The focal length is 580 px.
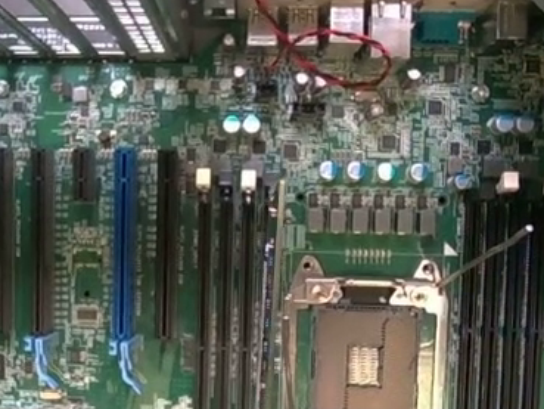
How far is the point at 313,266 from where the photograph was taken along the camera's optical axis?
0.922 feet

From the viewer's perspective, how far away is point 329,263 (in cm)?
28.2

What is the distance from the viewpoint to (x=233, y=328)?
0.28 m

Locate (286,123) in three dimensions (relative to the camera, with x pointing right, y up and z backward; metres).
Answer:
(0.007, 0.038, -0.284)

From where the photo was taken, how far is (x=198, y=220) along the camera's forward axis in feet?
0.92

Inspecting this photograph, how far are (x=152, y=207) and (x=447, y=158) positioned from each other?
0.14 metres

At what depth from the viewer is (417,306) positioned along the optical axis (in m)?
0.28

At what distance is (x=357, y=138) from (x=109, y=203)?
0.404 ft

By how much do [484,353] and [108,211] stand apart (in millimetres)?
191

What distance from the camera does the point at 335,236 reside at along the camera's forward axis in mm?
282

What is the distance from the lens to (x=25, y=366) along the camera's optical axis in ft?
0.90

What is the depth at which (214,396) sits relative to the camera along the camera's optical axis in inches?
10.82

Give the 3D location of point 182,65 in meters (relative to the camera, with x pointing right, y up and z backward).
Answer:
(-0.044, 0.067, -0.283)

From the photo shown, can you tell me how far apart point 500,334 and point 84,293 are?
0.20 m

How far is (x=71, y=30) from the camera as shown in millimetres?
240

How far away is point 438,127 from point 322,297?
0.319 feet

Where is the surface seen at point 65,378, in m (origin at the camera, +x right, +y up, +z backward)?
(-0.103, -0.087, -0.275)

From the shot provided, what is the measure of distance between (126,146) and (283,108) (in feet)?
0.26
